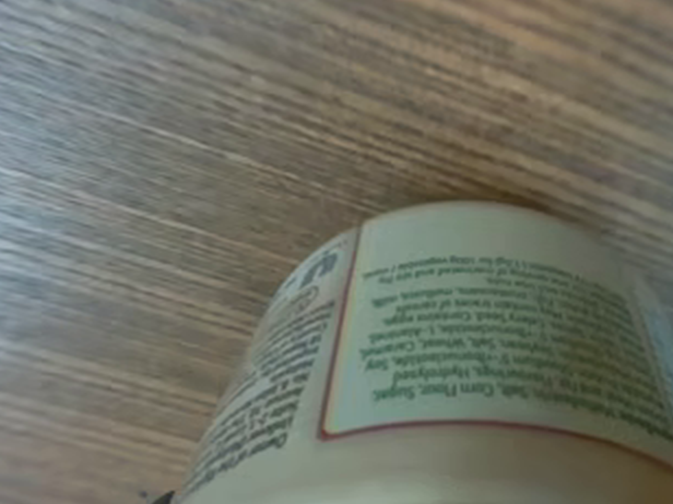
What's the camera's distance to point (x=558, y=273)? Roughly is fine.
9 cm
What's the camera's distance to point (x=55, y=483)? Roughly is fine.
16 cm
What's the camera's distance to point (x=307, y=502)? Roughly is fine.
6 cm
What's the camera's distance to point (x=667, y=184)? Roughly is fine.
12 cm
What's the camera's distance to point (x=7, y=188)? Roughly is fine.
13 cm
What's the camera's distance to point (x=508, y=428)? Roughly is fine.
7 cm
